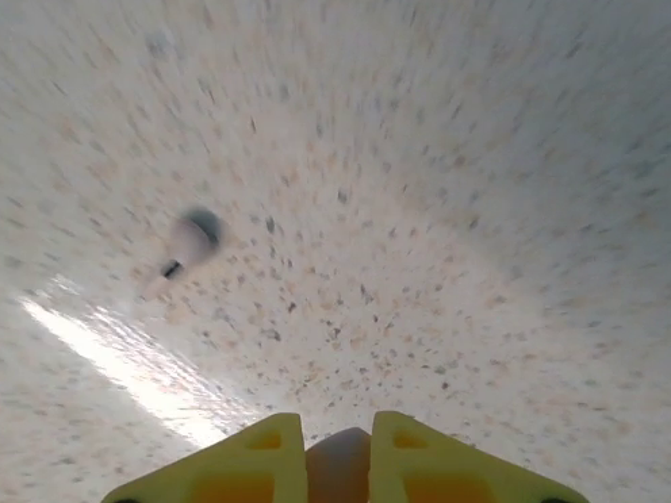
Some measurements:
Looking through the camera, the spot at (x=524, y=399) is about 18.4 cm away.
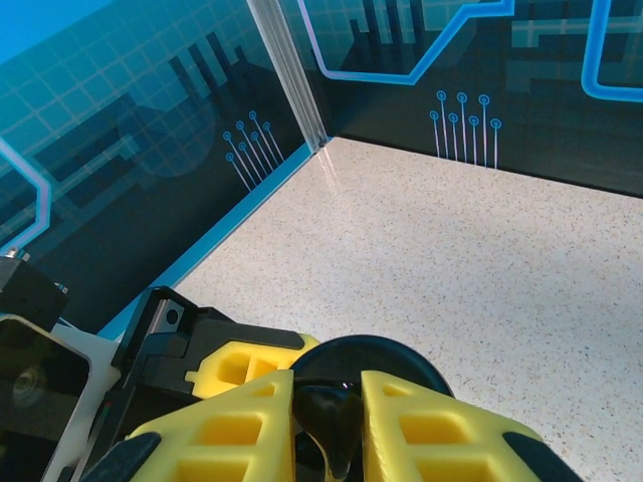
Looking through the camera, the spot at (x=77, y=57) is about 57.7 cm away.
